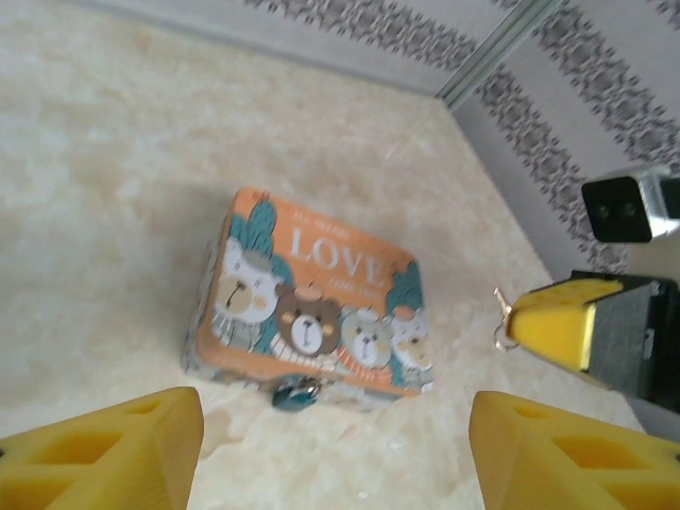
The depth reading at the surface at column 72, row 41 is 38.7 cm.
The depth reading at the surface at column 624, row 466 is 6.6 cm.
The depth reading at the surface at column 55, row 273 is 28.0 cm.
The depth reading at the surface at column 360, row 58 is 67.8 cm.
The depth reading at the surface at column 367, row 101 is 63.4 cm.
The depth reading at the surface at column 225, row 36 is 54.2 cm.
